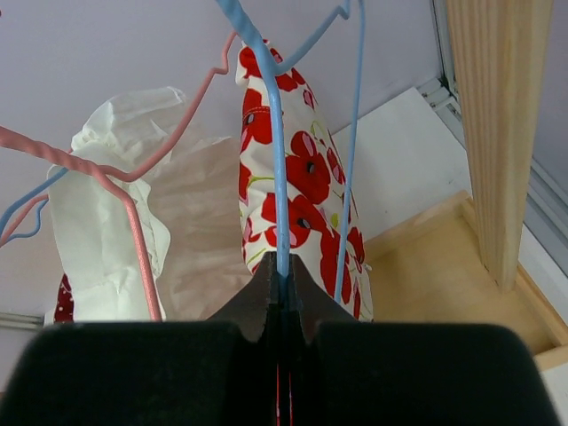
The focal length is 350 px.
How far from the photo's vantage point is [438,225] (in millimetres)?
525

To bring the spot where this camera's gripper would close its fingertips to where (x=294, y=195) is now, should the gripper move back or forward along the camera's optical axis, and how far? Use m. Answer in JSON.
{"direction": "forward", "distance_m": 0.102}

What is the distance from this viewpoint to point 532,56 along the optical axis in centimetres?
13.7

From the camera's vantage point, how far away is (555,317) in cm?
39.2

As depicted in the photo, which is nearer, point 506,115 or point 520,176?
point 506,115

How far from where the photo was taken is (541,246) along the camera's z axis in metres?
0.47

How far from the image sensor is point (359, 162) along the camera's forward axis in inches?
25.69

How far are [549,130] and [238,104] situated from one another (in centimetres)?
46.8

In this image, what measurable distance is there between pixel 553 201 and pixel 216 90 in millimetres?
529

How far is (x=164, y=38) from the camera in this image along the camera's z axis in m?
0.46

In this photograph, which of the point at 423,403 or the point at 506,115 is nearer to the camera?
the point at 423,403

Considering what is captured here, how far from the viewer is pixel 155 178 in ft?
0.87

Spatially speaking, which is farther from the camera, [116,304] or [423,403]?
[116,304]

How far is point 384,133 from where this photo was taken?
652mm

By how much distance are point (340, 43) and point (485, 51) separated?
1.488ft

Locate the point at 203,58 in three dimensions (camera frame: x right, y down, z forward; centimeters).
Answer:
(-12.1, -22.8, 49.8)

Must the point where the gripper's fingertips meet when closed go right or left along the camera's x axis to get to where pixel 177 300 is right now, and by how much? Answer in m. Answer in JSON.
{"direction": "left", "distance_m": 0.078}

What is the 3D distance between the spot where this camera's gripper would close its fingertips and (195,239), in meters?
0.15

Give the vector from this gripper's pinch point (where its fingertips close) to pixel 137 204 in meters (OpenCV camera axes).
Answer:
(-0.105, -0.028, 0.097)

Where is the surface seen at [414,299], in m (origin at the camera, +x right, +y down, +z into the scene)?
(0.187, 0.122, 0.511)

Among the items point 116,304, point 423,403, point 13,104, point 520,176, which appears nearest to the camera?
point 423,403

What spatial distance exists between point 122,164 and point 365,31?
46.1 centimetres

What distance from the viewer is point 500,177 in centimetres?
21.9

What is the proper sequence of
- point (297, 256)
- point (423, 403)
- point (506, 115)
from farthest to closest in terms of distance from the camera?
point (506, 115) → point (297, 256) → point (423, 403)

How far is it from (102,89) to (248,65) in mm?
310

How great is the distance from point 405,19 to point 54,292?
3.246ft

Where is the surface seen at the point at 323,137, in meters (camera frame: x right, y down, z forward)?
(0.035, -0.077, 0.336)
